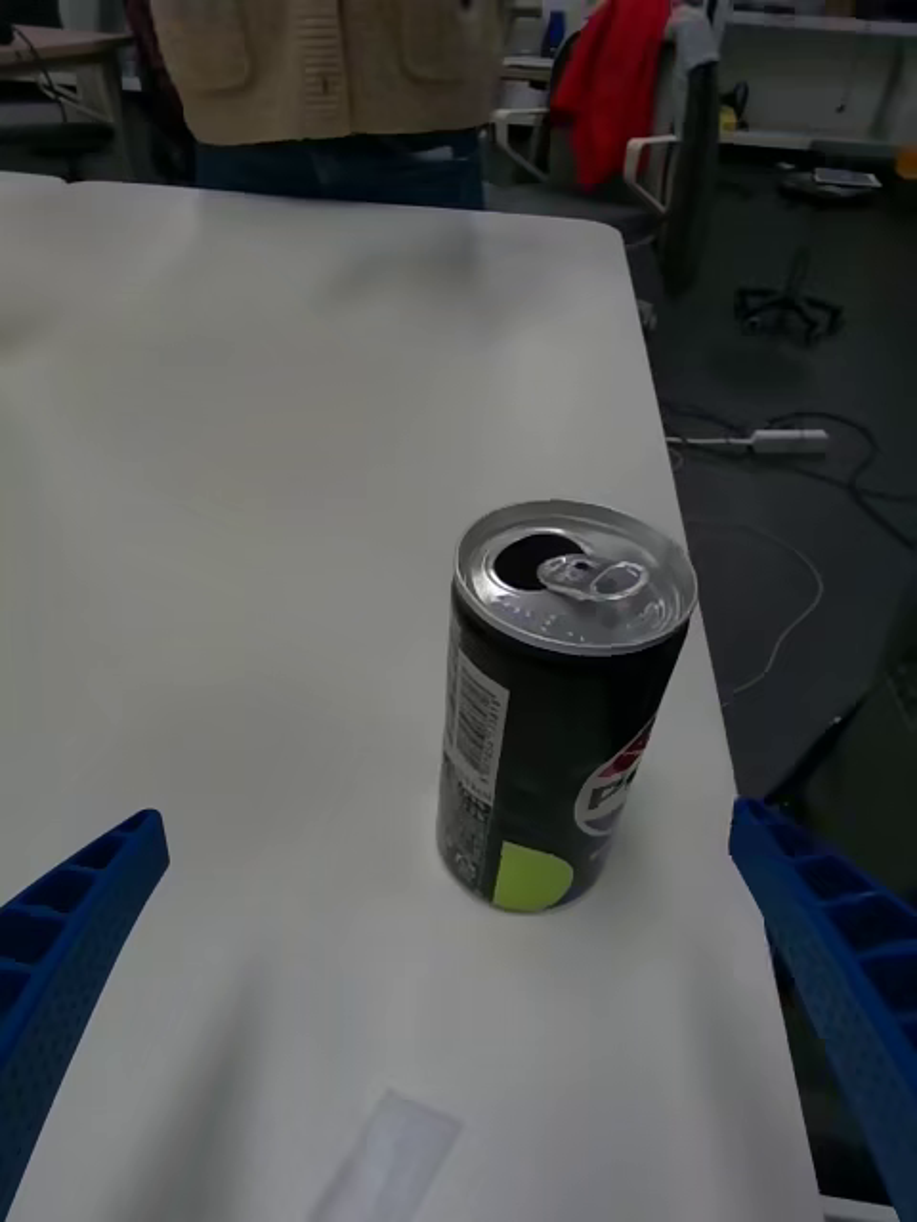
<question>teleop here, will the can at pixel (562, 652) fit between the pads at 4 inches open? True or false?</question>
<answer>true</answer>
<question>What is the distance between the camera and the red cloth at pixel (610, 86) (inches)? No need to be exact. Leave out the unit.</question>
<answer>84</answer>
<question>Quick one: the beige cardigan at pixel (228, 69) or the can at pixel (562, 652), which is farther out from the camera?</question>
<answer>beige cardigan</answer>
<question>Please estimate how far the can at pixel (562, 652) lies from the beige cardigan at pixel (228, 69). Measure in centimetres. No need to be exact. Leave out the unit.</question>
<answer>84</answer>
